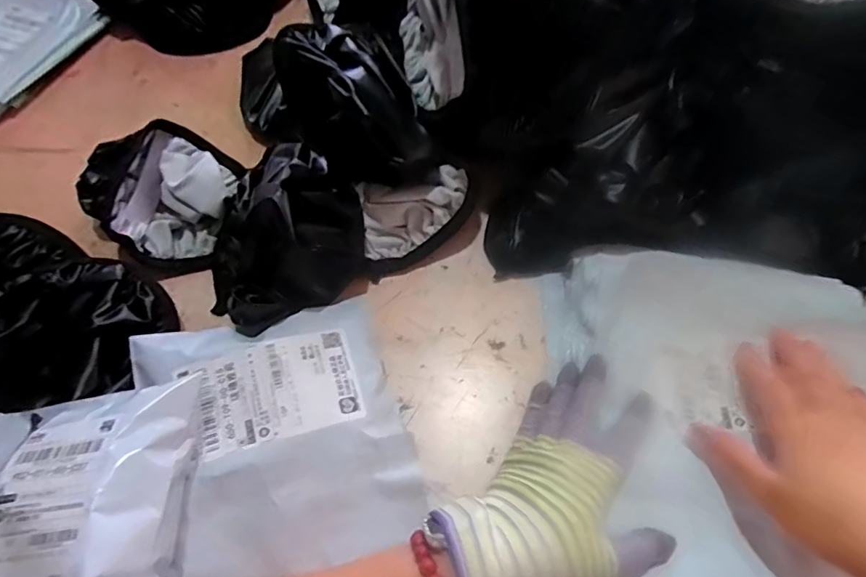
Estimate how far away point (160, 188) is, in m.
0.436
